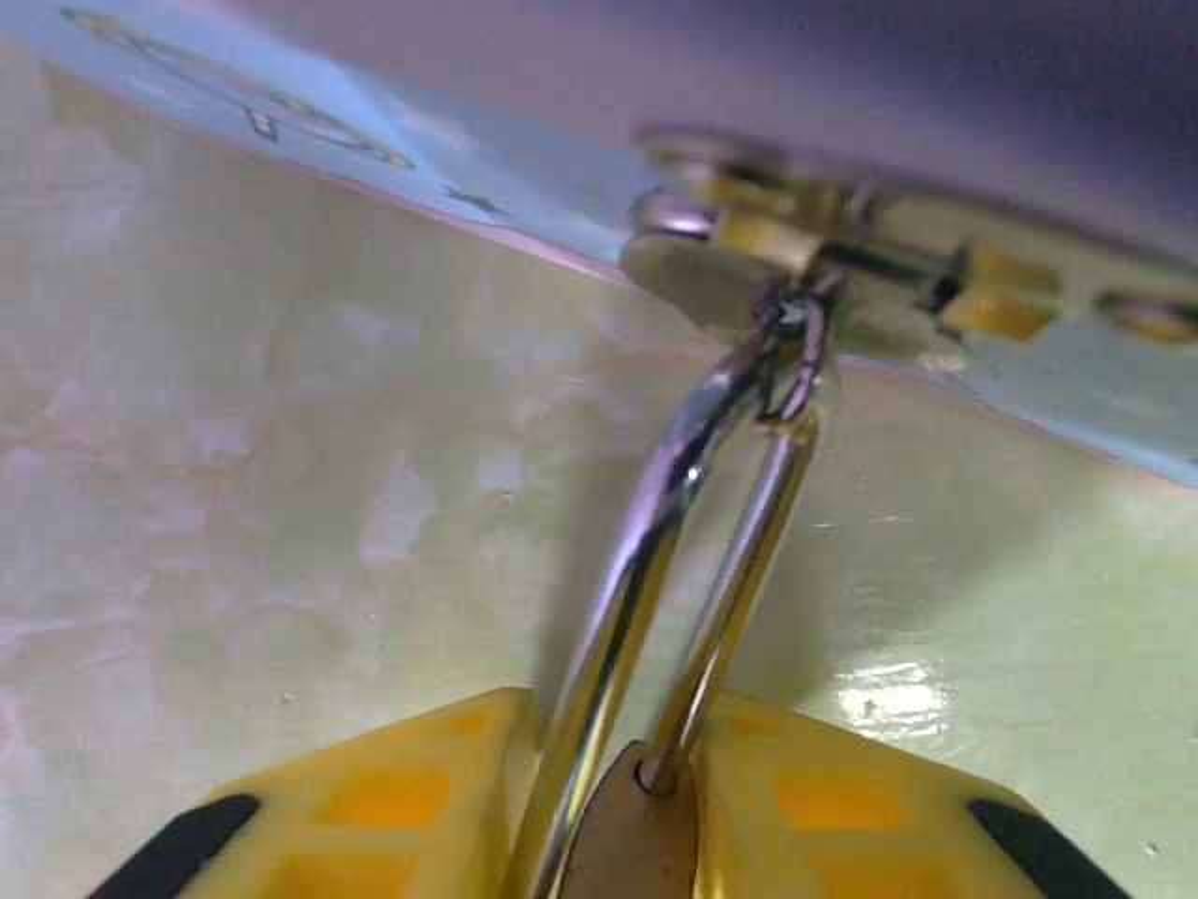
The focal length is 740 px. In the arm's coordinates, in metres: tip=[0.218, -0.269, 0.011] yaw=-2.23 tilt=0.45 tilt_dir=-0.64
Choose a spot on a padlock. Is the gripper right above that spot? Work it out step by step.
Padlock: at (633, 847)
Going straight down, the gripper lands at: (607, 679)
Offset right in the image ≈ 0.003 m
Offset up in the image ≈ -0.008 m
Image right, in the arm's axes = (cos(yaw), sin(yaw)) = (cos(-2.23), sin(-2.23)) = (-0.612, -0.790)
Image up, in the arm's axes = (-sin(yaw), cos(yaw)) = (0.790, -0.612)
Move = offset right * image right + offset up * image up = 0.003 * (-0.612, -0.790) + (-0.008) * (0.790, -0.612) = (-0.008, 0.003) m
Goal = tip + move = (0.218, -0.269) + (-0.008, 0.003) = (0.210, -0.266) m
Length of the move = sqrt((-0.008)^2 + 0.003^2) = 0.009 m
Lined up (within 0.02 m)? 0.009 < 0.02, so yes
